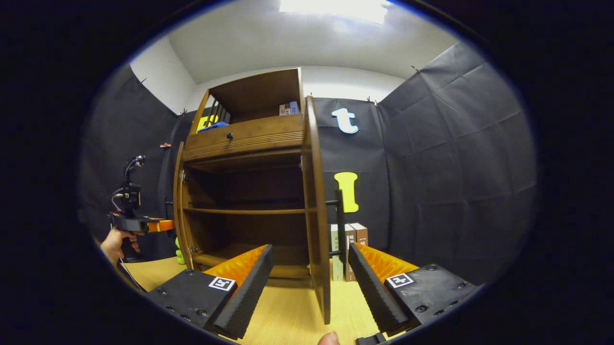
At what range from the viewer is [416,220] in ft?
2.626

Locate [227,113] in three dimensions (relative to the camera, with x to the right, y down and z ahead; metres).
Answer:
(-0.649, -0.570, 1.028)

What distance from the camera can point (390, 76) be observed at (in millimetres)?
1923

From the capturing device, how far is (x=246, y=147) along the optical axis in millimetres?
532

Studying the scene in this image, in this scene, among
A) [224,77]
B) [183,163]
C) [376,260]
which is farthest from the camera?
[224,77]

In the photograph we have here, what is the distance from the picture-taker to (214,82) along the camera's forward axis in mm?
1724

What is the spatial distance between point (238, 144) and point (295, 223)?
1.790ft

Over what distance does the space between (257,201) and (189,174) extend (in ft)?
1.263

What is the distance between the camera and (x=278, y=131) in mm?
542

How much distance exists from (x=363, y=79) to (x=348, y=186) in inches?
77.45

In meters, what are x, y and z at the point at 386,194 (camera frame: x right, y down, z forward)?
(0.620, 0.163, 1.109)

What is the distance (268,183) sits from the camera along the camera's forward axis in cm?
79.5

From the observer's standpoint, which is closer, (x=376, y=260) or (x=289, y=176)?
(x=376, y=260)

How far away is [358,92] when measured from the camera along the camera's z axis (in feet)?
5.015

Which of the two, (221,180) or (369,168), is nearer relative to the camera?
(221,180)

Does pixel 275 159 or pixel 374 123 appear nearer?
pixel 275 159

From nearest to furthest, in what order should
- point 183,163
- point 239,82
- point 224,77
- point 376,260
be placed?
point 376,260 → point 183,163 → point 239,82 → point 224,77

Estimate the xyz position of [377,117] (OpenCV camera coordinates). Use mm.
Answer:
(655, -631, 1266)

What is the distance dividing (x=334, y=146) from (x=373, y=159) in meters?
0.339

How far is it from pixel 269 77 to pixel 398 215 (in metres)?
1.378

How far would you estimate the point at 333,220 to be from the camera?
3.477 feet

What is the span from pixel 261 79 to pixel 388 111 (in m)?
1.061

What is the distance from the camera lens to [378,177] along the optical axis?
1.134 meters
